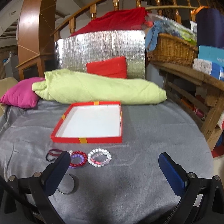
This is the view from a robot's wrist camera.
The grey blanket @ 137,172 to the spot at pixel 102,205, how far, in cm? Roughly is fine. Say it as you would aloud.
thirteen centimetres

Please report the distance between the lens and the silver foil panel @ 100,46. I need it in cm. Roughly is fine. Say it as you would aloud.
ninety-five centimetres

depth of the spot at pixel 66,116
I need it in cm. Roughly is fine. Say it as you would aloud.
forty-nine centimetres

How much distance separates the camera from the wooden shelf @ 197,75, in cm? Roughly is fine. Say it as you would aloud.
thirty-two centimetres

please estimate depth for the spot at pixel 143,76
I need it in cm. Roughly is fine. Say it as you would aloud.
one hundred five centimetres

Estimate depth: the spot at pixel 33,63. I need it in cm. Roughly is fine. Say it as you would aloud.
eighty-three centimetres

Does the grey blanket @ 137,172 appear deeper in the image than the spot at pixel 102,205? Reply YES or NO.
YES

